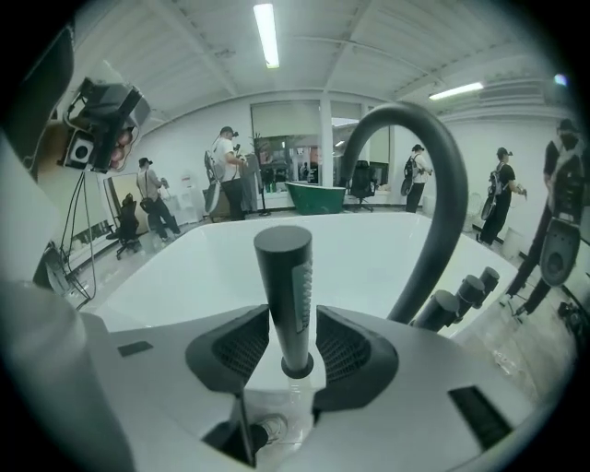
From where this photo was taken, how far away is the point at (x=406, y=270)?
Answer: about 0.72 m
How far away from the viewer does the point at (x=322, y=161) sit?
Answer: about 2.90 m
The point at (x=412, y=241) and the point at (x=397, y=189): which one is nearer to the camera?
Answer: the point at (x=412, y=241)
